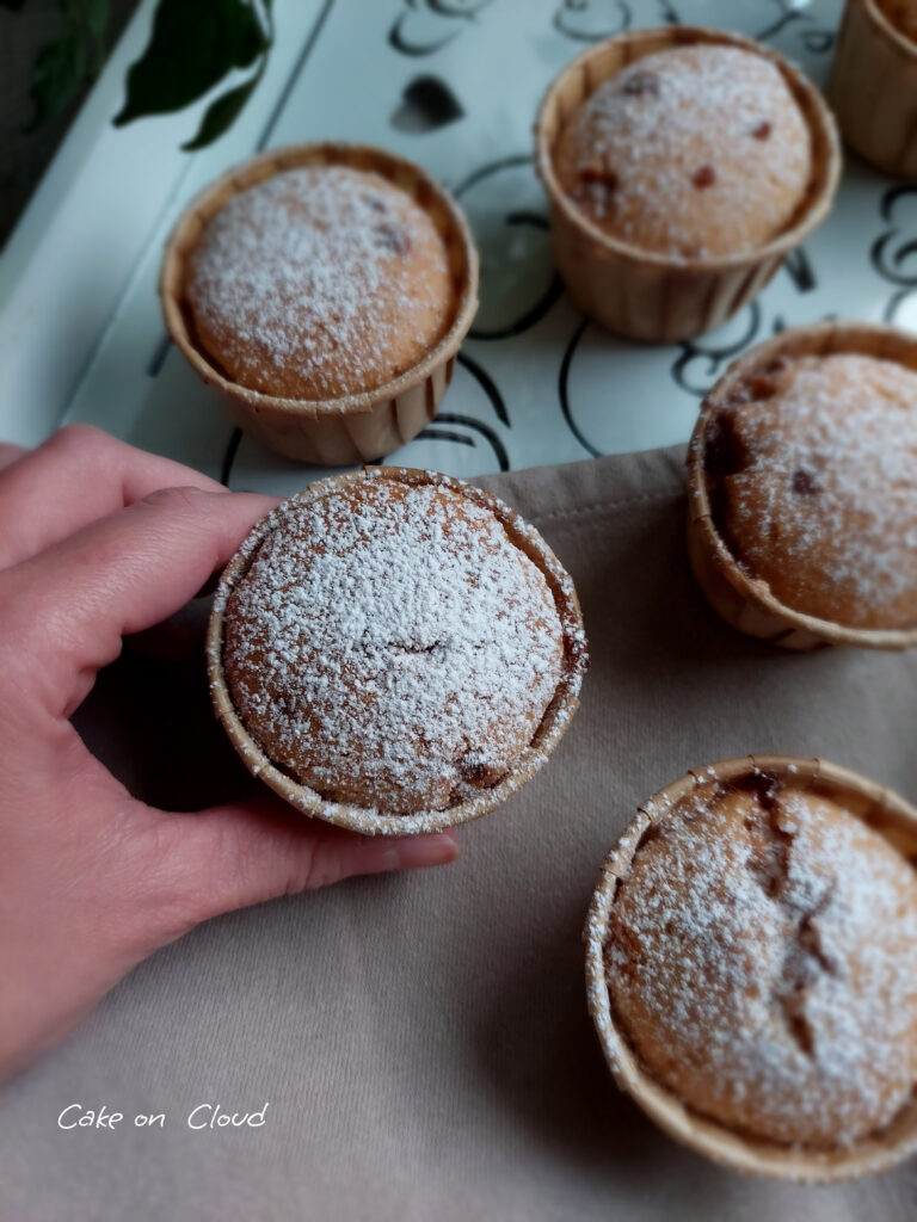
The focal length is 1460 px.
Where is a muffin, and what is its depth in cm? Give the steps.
Pixel: (397, 650)
Edges: (213, 640), (583, 661)
Size in the image = √((583 − 213)² + (661 − 640)²) = 371 px
Actual size ≈ 6.8 cm
Distance from the camera = focal length × actual size ÷ size in the image = 1460 × 6.8 ÷ 371 = 26.8 cm
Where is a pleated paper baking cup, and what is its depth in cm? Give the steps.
Pixel: (522, 760)
Edges: (229, 734), (577, 610)
Size in the image = √((577 − 229)² + (734 − 610)²) = 369 px
Actual size ≈ 6.8 cm
Distance from the camera = focal length × actual size ÷ size in the image = 1460 × 6.8 ÷ 369 = 26.9 cm
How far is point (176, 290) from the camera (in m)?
0.319
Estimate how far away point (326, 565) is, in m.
0.270
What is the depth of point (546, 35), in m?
0.383
